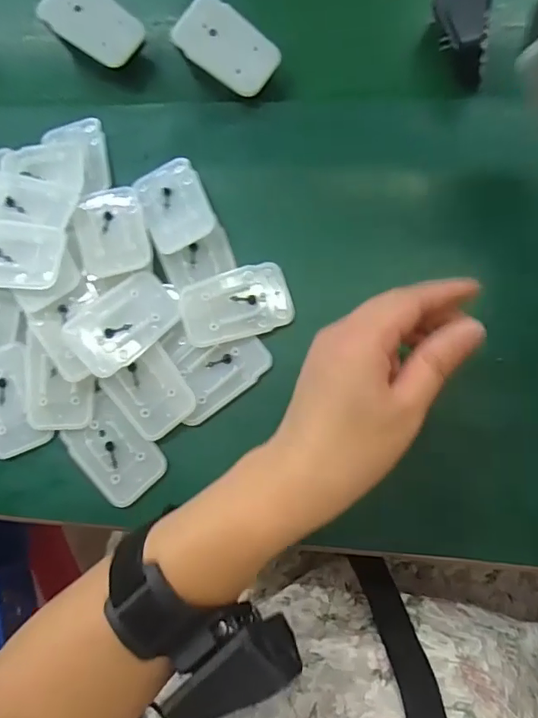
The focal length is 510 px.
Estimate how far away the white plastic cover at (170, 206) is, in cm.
34.3
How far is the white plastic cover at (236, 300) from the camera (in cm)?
32.9
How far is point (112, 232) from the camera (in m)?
0.33
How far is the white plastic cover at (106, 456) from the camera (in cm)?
32.3
